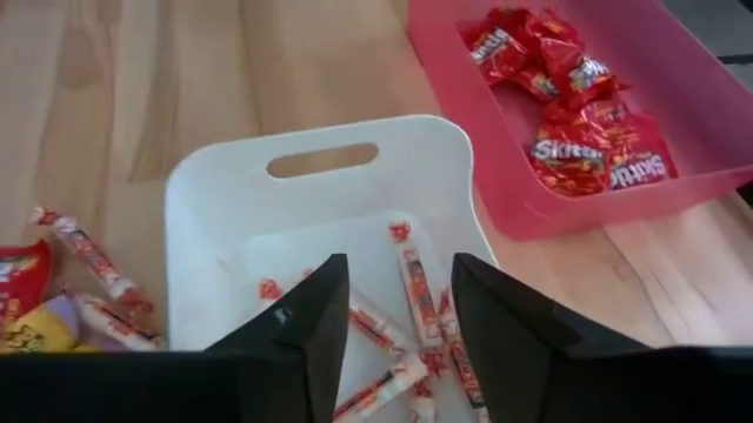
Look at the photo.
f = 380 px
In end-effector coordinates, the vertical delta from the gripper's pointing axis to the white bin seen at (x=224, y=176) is 7mm up.
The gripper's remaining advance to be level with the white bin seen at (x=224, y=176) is 77mm.
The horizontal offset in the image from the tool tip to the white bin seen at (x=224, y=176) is 81mm to the left.
